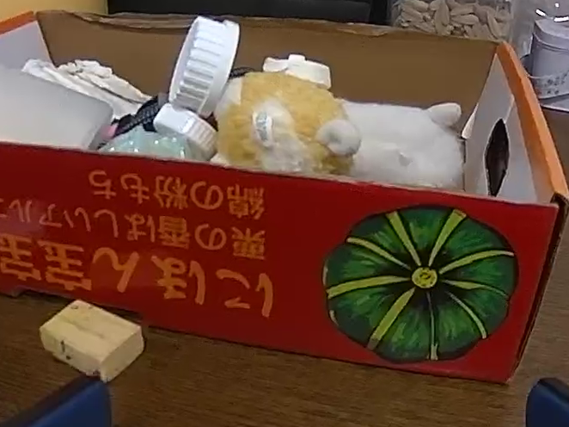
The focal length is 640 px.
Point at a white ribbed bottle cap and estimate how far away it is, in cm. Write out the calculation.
Position in the image: (212, 43)
Edges: (188, 111), (218, 21)
Size in pixels = sqrt((218 - 188)^2 + (111 - 21)^2) = 95 px
Actual size ≈ 3.7 cm
Distance from the camera = focal length * actual size / size in pixels = 640 * 3.7 / 95 = 24.9 cm
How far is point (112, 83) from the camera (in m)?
0.35
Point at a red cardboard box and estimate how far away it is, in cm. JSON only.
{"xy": [417, 280], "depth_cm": 19.3}
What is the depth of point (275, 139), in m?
0.23
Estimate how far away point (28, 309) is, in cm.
23.0
